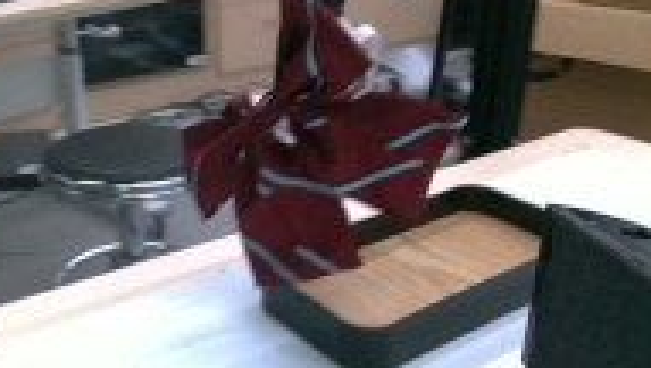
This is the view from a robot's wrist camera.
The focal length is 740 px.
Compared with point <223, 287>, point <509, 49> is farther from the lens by 110.0 cm.
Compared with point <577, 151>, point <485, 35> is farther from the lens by 85.0 cm.
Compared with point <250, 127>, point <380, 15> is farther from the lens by 318.9 cm.
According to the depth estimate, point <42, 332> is 40.3 cm from the camera.
